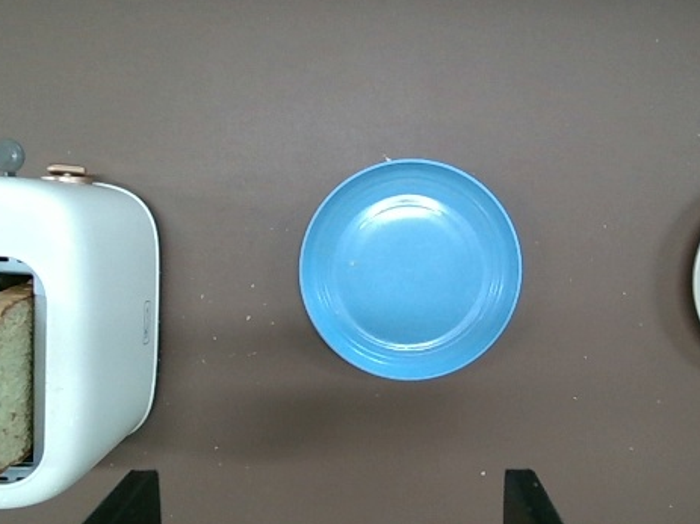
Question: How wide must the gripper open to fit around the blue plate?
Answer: The physical width of the blue plate comes out to 19.8 centimetres.

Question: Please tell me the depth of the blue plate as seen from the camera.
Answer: The blue plate appears at a camera distance of 54.2 centimetres.

